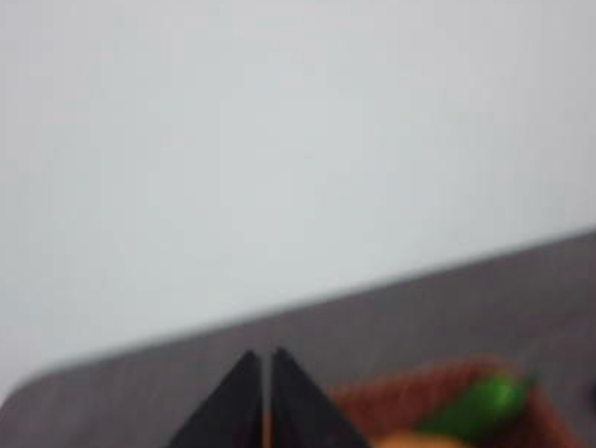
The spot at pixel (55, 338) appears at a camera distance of 762 millimetres.
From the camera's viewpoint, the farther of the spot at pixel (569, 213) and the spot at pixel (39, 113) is the spot at pixel (569, 213).
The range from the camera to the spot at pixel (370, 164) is 770 millimetres.
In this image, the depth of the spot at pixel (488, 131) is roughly 786 millimetres.
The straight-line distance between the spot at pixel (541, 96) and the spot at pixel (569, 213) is 153 millimetres.
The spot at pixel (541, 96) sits 785 millimetres from the camera.
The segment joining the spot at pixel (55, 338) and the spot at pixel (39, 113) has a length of 257 millimetres.
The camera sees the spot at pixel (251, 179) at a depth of 748 millimetres.
